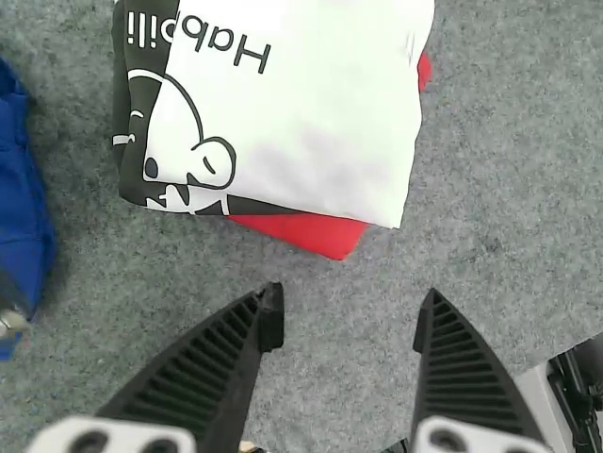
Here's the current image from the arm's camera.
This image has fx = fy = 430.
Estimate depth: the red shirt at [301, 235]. 26.2 cm.
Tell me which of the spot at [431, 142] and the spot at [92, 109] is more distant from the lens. The spot at [431, 142].
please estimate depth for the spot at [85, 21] 26.0 cm.
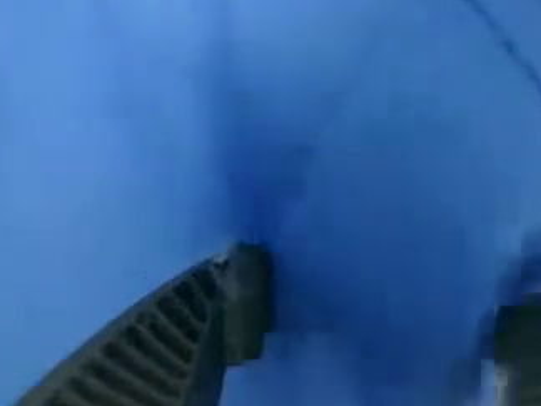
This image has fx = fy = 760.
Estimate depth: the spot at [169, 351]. 10.7 cm.
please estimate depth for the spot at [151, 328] 11.0 cm.
